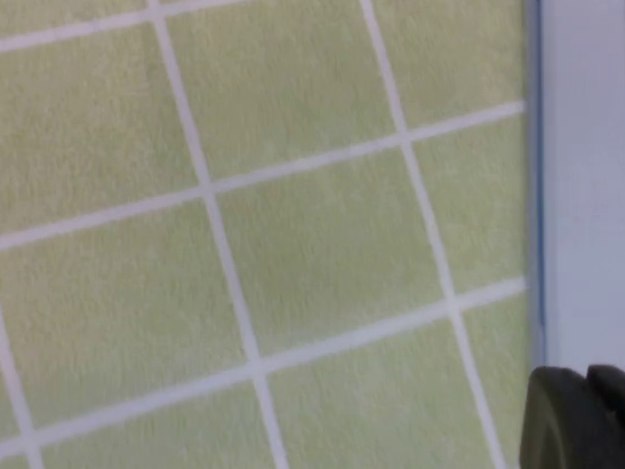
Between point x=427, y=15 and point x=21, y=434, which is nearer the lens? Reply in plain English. In this photo, of point x=21, y=434 and point x=427, y=15, the one closer to the camera is point x=21, y=434.
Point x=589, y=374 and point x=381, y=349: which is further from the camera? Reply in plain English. Comparing how far point x=589, y=374 and point x=381, y=349 are from the camera, the farther is point x=381, y=349.
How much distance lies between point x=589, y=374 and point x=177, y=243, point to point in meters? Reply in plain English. The 3D distance between point x=589, y=374 and point x=177, y=243 comes to 0.103 meters.
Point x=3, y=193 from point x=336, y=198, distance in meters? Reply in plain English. From point x=3, y=193 to point x=336, y=198 it is 0.082 meters.
